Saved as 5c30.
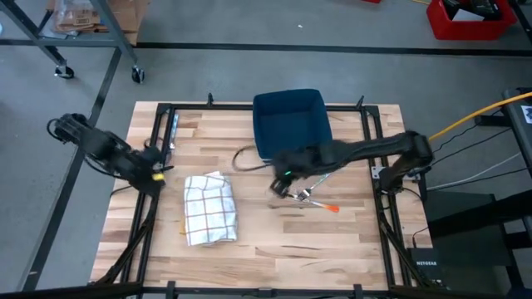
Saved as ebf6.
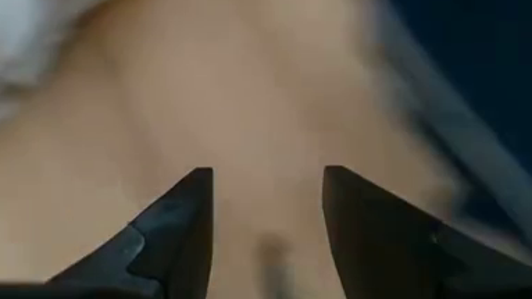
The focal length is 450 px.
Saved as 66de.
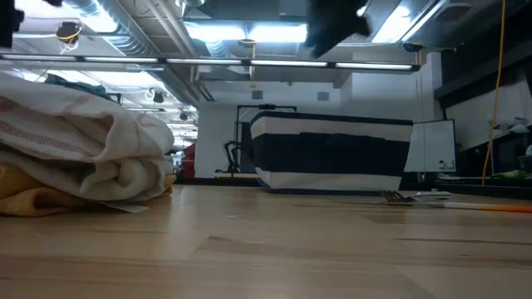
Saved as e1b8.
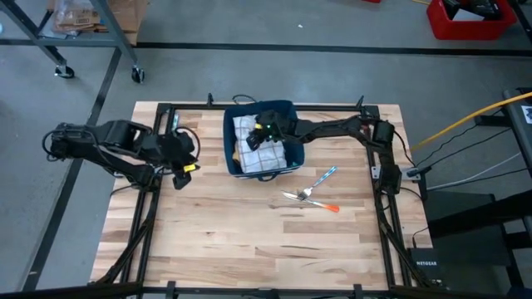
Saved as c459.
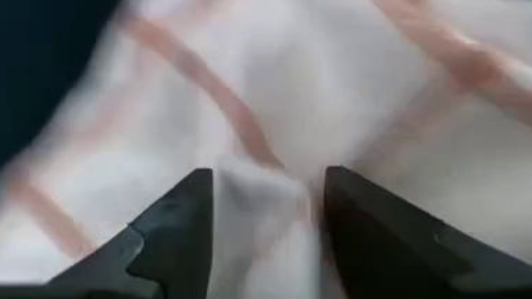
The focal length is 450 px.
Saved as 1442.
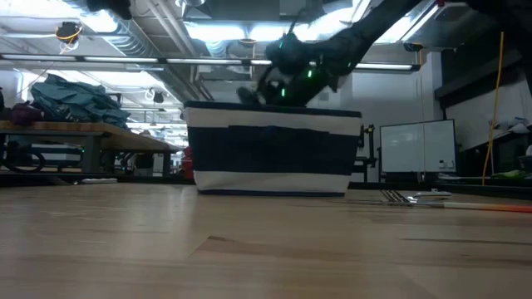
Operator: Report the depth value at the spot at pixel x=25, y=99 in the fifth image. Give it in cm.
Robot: about 13.3cm
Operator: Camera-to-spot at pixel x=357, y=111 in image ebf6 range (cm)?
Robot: about 29.8cm
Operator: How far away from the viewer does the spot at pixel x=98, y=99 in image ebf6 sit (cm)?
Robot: about 30.3cm
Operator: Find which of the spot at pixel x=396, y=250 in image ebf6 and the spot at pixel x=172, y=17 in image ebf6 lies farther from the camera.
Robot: the spot at pixel x=172, y=17 in image ebf6
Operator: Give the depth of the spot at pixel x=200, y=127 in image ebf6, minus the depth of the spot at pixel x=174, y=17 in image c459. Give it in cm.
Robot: 17.0cm
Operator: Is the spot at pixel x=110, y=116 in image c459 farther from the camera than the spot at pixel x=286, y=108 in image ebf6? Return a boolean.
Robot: false
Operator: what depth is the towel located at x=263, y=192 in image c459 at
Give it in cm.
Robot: about 10.7cm
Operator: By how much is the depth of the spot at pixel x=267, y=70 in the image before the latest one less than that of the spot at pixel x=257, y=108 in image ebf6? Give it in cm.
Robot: 18.2cm
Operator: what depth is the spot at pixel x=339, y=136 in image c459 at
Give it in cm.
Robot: about 11.1cm
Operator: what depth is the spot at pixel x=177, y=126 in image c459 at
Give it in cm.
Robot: about 11.8cm
